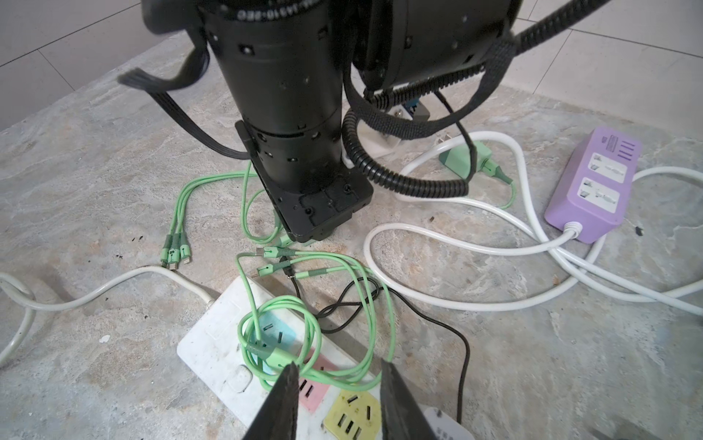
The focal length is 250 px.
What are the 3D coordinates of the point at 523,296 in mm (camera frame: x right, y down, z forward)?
(182, 54, 243)

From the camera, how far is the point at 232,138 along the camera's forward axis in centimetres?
36.6

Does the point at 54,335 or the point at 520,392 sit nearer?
the point at 520,392

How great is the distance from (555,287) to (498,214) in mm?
85

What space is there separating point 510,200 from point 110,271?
459 millimetres

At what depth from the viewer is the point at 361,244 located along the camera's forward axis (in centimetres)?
27.4

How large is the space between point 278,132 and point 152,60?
55.7 cm

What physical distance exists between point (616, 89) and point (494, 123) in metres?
0.189

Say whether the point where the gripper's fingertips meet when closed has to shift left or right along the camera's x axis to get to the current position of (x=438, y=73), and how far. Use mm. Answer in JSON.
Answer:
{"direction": "right", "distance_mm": 53}

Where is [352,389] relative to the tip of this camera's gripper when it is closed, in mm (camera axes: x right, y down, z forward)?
(11, 50, 81)

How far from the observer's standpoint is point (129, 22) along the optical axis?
1.685 ft

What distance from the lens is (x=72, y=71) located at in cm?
47.5

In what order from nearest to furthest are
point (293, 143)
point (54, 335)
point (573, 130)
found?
point (293, 143), point (54, 335), point (573, 130)

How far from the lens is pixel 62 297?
25.6cm

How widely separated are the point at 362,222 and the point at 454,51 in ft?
0.610

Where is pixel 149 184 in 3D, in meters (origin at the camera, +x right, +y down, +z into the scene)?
(-0.251, -0.066, 0.327)

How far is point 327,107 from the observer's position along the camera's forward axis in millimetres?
119

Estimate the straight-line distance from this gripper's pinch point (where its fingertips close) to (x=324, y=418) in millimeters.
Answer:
107

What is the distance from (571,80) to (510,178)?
25.2 cm

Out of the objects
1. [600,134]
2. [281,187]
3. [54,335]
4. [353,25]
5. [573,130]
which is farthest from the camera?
[573,130]

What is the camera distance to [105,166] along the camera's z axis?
13.64 inches

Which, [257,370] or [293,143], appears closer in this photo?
[293,143]

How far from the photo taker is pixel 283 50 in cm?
9.0

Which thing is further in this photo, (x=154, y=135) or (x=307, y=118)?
(x=154, y=135)

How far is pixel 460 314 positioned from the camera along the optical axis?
236 millimetres

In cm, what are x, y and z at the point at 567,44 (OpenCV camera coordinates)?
(33.6, -26.5, 36.3)

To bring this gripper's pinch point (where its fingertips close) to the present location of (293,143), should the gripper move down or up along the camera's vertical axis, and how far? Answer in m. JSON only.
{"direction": "up", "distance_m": 0.097}
